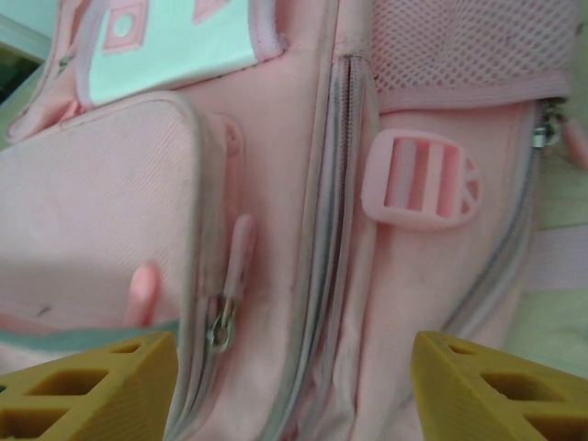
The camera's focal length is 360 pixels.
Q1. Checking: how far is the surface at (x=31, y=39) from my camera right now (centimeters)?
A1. 52.8 centimeters

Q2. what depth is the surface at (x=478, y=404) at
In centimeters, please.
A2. 6.1 centimeters

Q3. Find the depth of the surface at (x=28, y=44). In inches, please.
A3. 21.2 inches

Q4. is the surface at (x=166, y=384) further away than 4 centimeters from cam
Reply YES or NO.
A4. YES

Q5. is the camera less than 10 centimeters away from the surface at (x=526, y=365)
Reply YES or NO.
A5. YES

